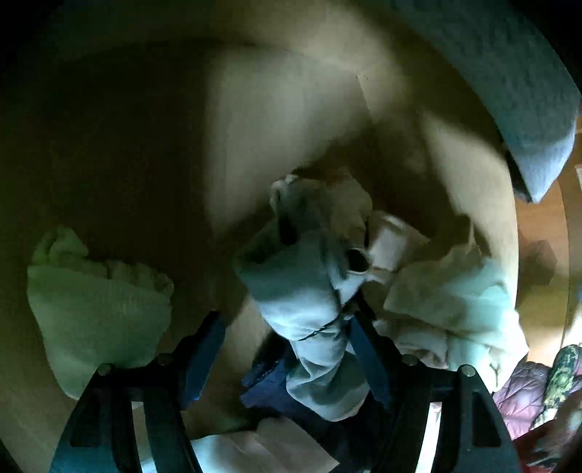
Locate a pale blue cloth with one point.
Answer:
[302,291]

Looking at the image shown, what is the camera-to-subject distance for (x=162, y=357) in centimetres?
7.2

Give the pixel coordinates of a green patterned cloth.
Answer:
(562, 375)

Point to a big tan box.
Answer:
[276,120]

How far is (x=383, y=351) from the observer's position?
0.260 ft

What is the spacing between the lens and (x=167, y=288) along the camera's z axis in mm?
105

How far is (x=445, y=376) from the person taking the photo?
0.060 m

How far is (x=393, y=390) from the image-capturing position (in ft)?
0.196

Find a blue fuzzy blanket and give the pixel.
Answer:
[524,109]

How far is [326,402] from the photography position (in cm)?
11.7

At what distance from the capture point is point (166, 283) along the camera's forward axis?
0.345ft
